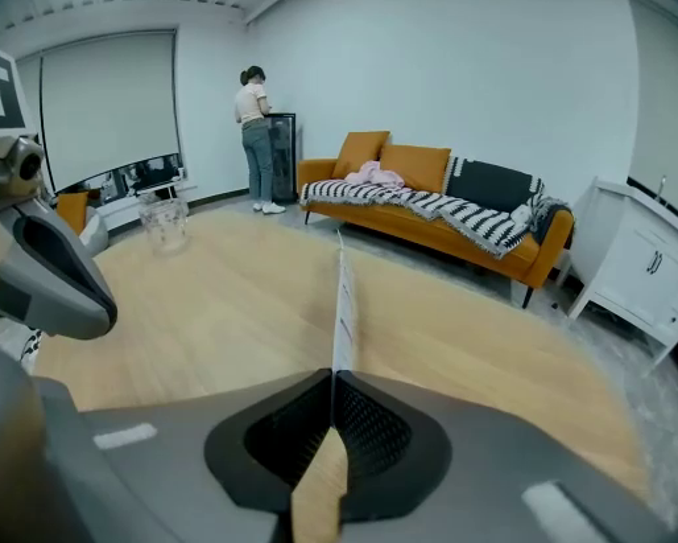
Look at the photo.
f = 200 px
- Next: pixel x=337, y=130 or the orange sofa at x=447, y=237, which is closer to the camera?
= orange sofa at x=447, y=237
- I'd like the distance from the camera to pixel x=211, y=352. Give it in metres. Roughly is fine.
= 0.16
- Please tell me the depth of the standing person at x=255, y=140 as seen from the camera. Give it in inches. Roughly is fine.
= 65
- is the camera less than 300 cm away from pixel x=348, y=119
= yes
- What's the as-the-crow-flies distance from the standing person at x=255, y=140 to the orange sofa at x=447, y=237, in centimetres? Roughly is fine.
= 187
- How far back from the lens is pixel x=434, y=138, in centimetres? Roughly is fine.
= 127
